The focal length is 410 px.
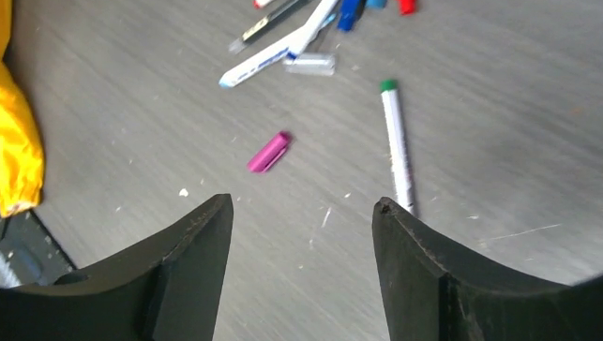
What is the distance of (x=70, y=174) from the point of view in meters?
0.489

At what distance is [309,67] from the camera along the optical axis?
296mm

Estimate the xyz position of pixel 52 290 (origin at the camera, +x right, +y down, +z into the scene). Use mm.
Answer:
(-36, 18, 60)

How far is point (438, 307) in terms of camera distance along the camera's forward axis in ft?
0.252

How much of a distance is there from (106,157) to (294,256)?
256 millimetres

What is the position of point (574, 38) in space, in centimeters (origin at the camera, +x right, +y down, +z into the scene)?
(14.8, -7.1, 21.3)

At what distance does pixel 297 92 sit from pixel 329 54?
39 millimetres

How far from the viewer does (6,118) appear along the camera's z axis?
19.70 inches

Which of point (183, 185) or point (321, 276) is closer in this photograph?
point (321, 276)

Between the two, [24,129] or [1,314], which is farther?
[24,129]

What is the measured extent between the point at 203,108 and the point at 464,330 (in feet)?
1.080

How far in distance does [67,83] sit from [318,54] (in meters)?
0.344

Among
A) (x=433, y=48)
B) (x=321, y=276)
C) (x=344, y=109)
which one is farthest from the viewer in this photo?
(x=321, y=276)

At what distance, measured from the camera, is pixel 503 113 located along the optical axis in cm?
23.5

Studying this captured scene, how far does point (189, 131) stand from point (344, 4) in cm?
18.5

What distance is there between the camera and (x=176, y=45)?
1.225ft

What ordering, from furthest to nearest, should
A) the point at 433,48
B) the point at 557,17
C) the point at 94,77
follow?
the point at 94,77 > the point at 433,48 > the point at 557,17

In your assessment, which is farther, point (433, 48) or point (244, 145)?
point (244, 145)

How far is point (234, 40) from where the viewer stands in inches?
13.03

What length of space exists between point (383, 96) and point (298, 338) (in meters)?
0.203

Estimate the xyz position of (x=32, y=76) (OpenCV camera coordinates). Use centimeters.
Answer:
(-34.6, -12.1, 51.7)

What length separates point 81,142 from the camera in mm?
471

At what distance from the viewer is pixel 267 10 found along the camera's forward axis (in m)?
0.316
